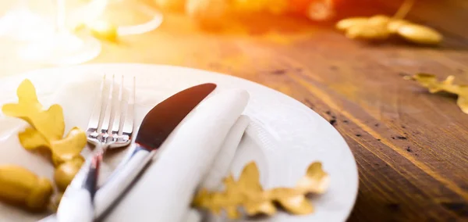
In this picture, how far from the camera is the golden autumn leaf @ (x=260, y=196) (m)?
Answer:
Approximately 0.358 m.
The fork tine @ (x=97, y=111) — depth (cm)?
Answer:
Approximately 44.7 cm.
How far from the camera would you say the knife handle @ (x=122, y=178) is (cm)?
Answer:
Approximately 36.4 cm.
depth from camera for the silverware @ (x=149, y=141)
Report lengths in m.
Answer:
Approximately 0.402 m.
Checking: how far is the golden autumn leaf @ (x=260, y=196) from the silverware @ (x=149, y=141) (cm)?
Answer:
Approximately 7.9 cm.
